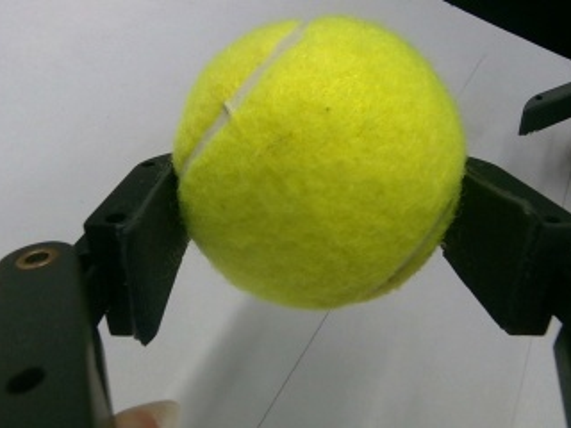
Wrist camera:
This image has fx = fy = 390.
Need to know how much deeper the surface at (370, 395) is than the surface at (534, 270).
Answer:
approx. 0.088 m
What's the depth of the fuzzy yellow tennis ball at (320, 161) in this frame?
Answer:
approx. 0.073 m
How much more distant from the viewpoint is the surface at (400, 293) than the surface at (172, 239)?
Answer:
approx. 0.099 m
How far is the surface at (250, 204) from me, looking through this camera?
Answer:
approx. 0.080 m
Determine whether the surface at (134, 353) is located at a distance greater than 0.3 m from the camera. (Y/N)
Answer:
N
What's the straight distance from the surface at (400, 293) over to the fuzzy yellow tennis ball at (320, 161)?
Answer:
approx. 0.141 m
